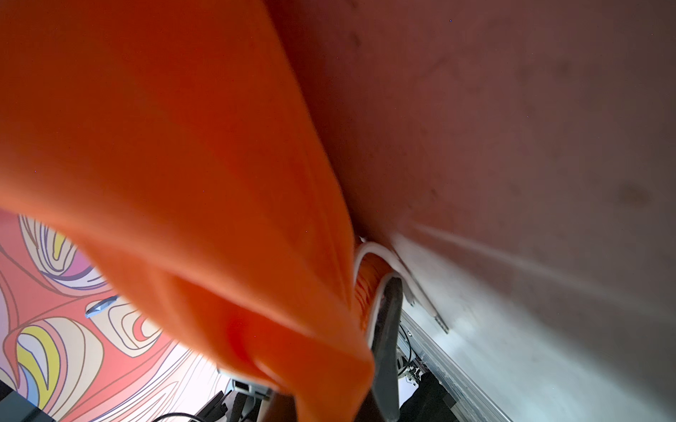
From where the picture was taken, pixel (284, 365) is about 2.6 in away.
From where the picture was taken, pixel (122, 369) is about 22.5 in away.
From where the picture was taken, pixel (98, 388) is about 21.4 in away.
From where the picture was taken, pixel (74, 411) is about 20.1 in away.
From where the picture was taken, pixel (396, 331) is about 4.0 in away.
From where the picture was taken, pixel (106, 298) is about 21.8 in away.
